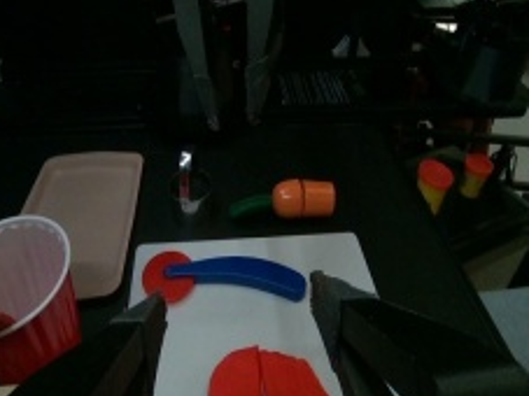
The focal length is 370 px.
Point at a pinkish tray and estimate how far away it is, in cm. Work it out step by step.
Position in the image: (80, 189)
Opposite edges: (24, 209), (132, 231)
Size in pixels = sqrt((132 - 24)^2 + (231 - 209)^2) = 110 px
Actual size ≈ 14.7 cm
Depth = focal length * actual size / size in pixels = 370 * 14.7 / 110 = 49.4 cm
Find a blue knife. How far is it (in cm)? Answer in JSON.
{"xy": [231, 280], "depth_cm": 40.9}
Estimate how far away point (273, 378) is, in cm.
33.7
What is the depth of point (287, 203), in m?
0.467
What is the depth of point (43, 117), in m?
0.617
